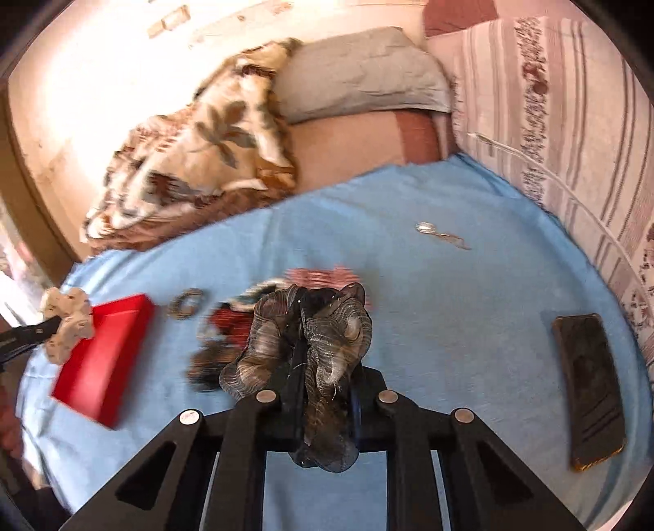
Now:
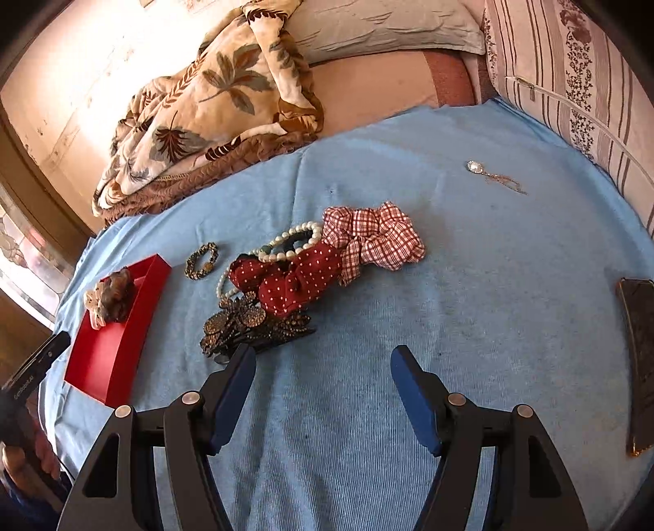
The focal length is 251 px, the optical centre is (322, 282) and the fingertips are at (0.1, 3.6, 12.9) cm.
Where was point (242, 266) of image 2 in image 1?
[219, 312]
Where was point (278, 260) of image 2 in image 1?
[248, 311]
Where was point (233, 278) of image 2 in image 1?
[211, 322]
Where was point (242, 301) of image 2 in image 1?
[219, 342]
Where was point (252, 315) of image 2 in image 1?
[227, 354]
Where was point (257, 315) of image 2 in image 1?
[233, 354]
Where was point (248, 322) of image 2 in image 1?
[223, 359]
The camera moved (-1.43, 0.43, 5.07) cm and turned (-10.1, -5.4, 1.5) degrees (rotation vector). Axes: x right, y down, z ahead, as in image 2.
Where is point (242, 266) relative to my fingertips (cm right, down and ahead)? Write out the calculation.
Same point in image 1: (219, 312)
Lens distortion: small
Corrected for the turn = (219, 312) rotated by (10.1, 5.4, -1.5) degrees = (246, 270)
Parallax in x = 246 - 242 = 4 px, too small to triangulate
Depth by eye ~ 20.0 cm
Right of the camera ~ -6.7 cm
Down from the camera ~ -1.4 cm
From the fingertips = (right, down, depth) - fingertips = (-6.7, -1.4, 20.0) - (0.1, 3.6, 12.9) = (-6.8, -5.0, 7.1) cm
Between the fingers? no
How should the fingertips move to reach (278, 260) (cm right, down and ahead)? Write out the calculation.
Same point in image 1: (248, 311)
Lens distortion: small
Corrected for the turn = (248, 311) rotated by (10.1, 5.4, -1.5) degrees = (274, 268)
Parallax in y = 268 - 260 = 8 px, too small to triangulate
Depth by eye ~ 20.9 cm
Right of the camera = (x - centre x) * depth / focal length = (278 - 322) * 20.9 / 251 = -3.7 cm
Down from the camera = (y - centre y) * depth / focal length = (260 - 282) * 20.9 / 251 = -1.8 cm
From the fingertips = (right, down, depth) - fingertips = (-3.7, -1.8, 20.9) - (0.1, 3.6, 12.9) = (-3.8, -5.4, 8.0) cm
Between the fingers? no
